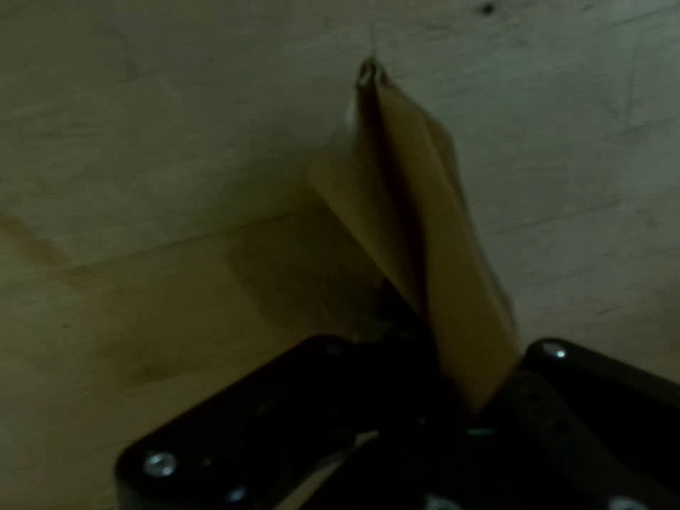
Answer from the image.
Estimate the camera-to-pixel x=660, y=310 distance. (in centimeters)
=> Roughly 19.2 cm from the viewpoint.
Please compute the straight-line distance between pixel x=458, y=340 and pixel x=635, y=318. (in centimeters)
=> Roughly 11.4 cm.
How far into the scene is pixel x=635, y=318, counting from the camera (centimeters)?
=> 19.2 cm or so.
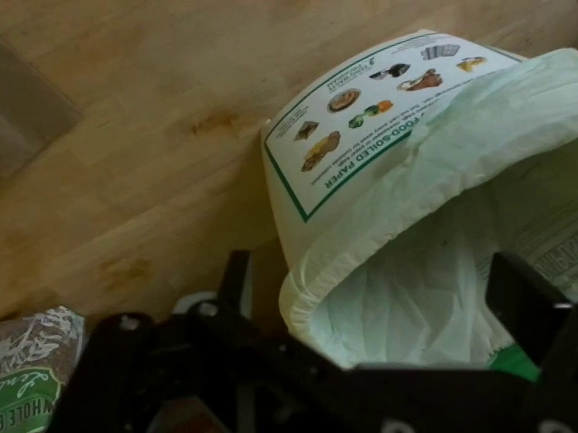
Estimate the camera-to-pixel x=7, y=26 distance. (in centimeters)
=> Roughly 30.1 cm from the viewpoint.
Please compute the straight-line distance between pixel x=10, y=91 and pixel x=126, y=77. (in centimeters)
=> Roughly 8.3 cm.
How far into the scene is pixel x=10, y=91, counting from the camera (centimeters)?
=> 32.6 cm or so.
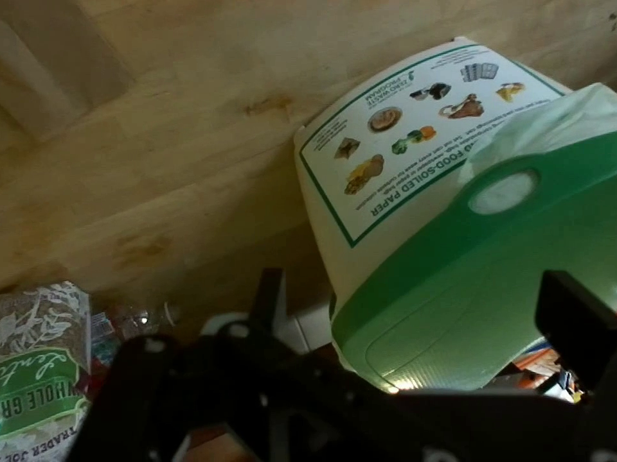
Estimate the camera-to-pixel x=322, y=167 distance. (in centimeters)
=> Roughly 39.2 cm from the viewpoint.
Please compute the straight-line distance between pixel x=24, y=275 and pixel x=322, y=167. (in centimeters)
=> Roughly 29.2 cm.
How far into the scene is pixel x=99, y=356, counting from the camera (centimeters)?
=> 49.3 cm or so.
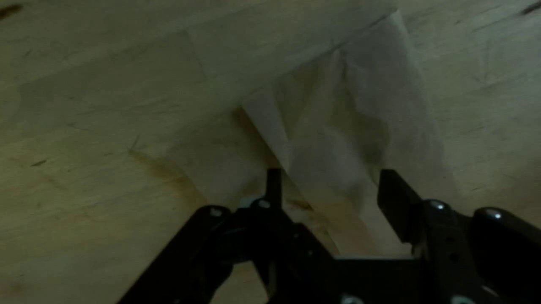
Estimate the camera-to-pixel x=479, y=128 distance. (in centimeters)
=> Roughly 16.7 cm from the viewpoint.
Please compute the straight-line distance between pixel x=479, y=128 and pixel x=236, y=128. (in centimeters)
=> Roughly 13.0 cm.
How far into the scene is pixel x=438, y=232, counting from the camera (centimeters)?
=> 9.9 cm or so.
